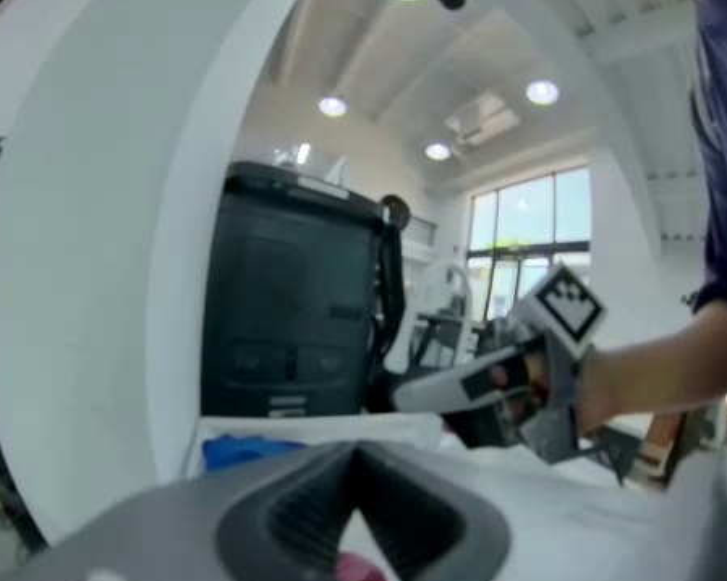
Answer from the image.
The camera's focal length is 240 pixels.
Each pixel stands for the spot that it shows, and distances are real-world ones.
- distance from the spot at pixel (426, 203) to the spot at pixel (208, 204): 7.597 m
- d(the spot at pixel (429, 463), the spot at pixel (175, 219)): 0.267 m
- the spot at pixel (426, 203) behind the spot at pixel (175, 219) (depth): 6.959 m
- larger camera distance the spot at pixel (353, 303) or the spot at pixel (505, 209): the spot at pixel (505, 209)
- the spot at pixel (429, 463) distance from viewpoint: 0.073 m
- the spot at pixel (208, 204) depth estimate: 0.302 m
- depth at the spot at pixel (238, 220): 0.543 m
